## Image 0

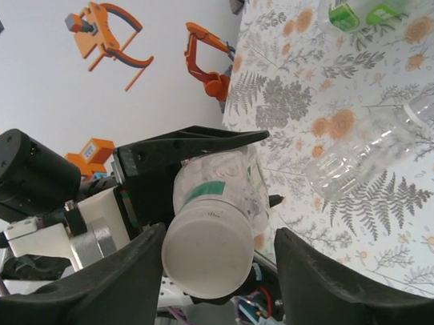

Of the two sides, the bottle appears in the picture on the right.
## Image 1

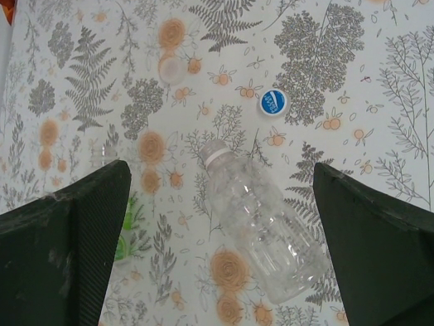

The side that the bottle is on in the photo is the right.
